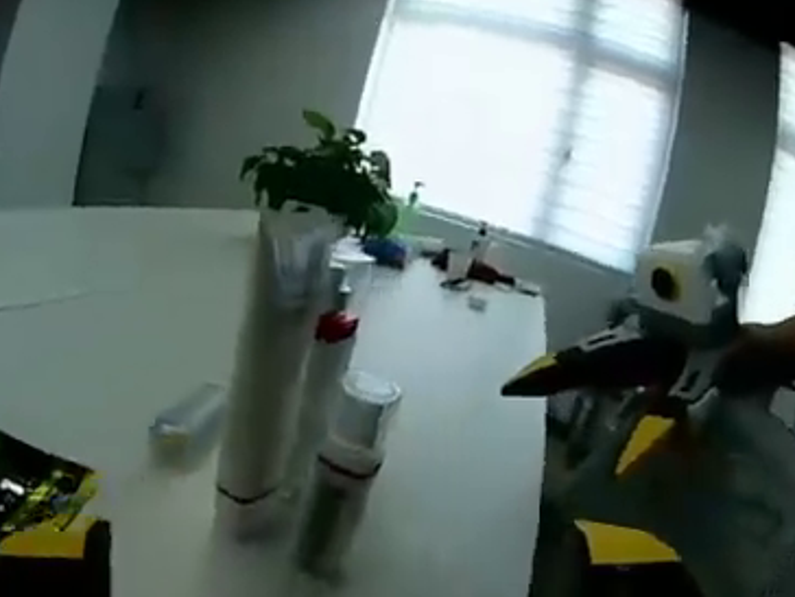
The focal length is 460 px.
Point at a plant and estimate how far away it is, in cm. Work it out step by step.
Pixel: (333, 173)
Edge pixels: (261, 151), (387, 186)
Size in pixels = √((387 - 261)² + (186 - 151)²) = 131 px
True size ≈ 32.0 cm
Distance from the camera = focal length · true size / size in pixels = 460 · 32.0 / 131 = 112.4 cm
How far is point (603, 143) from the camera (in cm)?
201.6
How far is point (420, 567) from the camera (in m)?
0.257
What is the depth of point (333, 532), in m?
0.218
